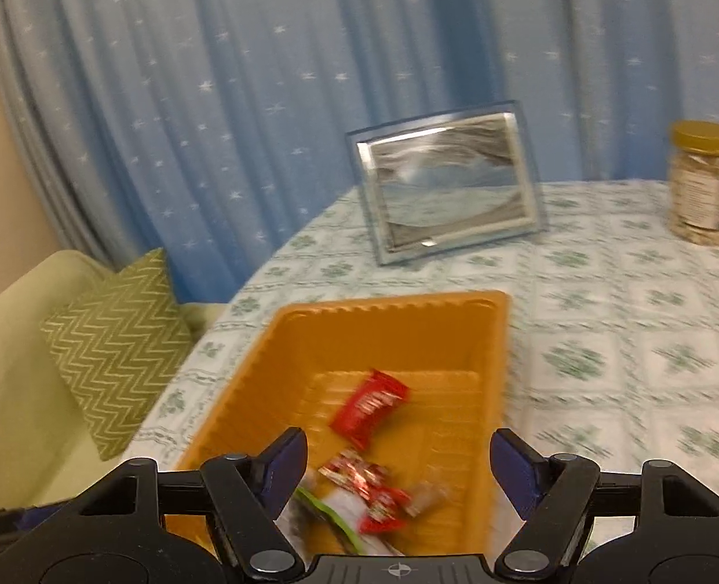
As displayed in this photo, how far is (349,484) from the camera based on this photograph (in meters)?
0.27

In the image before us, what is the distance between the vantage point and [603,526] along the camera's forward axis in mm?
181

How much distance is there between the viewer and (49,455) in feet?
2.89

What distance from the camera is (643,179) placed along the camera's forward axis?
2.081 ft

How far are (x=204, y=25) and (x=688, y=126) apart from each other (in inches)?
34.15

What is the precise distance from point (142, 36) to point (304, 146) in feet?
1.77

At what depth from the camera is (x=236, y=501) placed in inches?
2.86

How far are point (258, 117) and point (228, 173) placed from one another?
0.15 m

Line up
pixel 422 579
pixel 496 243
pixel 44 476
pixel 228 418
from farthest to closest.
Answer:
pixel 44 476 → pixel 496 243 → pixel 228 418 → pixel 422 579

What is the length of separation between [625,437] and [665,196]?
17.98 inches

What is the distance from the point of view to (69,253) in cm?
110.7

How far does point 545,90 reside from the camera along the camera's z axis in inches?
23.18

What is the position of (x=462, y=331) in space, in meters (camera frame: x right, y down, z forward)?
(0.083, 0.032, 0.342)

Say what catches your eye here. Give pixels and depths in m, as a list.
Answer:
- red snack packet [368, 407]: 0.308 m
- zigzag cushion [116, 344]: 0.858 m
- orange tray [261, 373]: 0.351 m

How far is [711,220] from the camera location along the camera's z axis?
375mm

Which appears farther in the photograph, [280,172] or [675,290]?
[280,172]

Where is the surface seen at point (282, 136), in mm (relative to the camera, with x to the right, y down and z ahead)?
(-161, -318, 840)

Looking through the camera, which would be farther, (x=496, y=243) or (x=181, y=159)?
(x=181, y=159)
